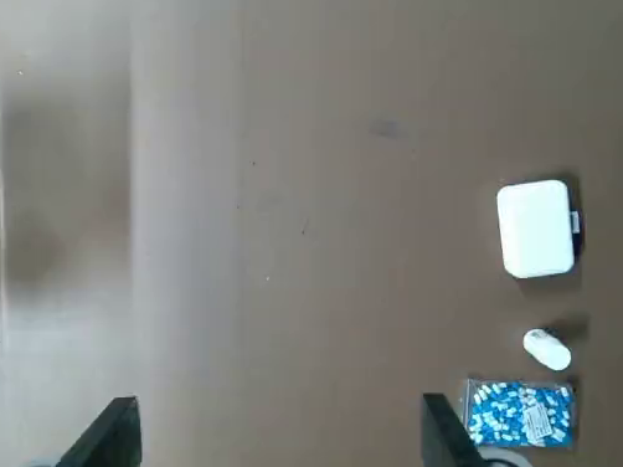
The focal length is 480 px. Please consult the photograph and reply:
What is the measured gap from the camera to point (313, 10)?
0.556 meters

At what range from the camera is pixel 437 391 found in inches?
23.62

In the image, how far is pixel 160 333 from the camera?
1.960ft

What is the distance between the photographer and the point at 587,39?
556 millimetres

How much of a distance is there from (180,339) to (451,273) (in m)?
0.343

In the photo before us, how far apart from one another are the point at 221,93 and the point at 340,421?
429 mm

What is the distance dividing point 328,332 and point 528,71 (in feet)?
1.284

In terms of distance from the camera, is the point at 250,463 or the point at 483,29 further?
the point at 250,463

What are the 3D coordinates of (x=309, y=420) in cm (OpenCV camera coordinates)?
(-0.2, 23.6, 60.6)

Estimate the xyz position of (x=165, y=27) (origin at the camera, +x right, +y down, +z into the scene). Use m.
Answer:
(-0.172, -0.242, 0.560)

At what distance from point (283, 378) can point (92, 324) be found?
0.248 metres

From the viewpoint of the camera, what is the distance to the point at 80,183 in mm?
580

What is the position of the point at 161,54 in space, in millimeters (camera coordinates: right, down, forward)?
(-177, -212, 563)

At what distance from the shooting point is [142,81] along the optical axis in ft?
1.860

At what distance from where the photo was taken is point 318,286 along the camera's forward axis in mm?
589

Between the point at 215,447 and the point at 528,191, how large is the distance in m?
0.492

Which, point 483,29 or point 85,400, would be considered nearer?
point 483,29

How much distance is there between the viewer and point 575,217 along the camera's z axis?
0.570 m

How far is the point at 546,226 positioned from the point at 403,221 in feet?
0.523

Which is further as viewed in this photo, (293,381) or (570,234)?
(293,381)

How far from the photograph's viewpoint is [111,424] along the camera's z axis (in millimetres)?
122
